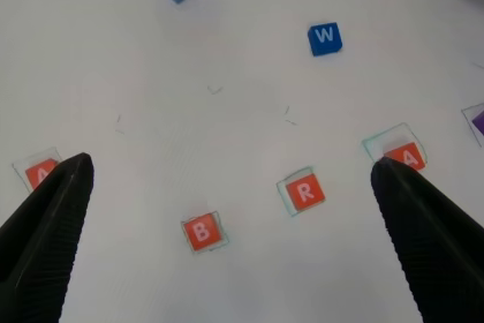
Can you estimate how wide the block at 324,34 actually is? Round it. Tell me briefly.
The block at 324,34 is roughly 3 centimetres across.
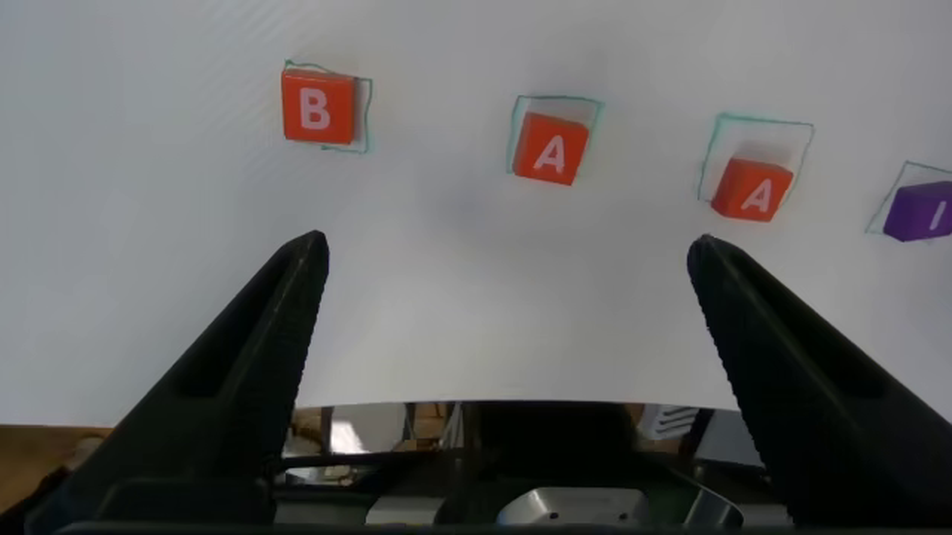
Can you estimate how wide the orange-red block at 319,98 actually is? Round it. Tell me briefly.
The orange-red block at 319,98 is roughly 3 centimetres across.
